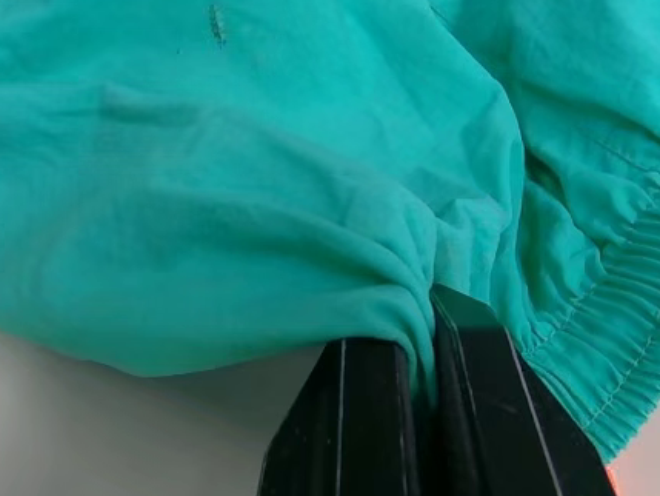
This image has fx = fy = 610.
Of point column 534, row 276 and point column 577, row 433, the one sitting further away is point column 534, row 276.
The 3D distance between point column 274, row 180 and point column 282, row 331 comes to 3 cm.
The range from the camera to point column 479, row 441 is 6 cm.
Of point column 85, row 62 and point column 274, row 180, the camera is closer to point column 274, row 180.
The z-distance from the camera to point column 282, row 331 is 8 cm.
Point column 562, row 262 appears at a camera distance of 13 cm.
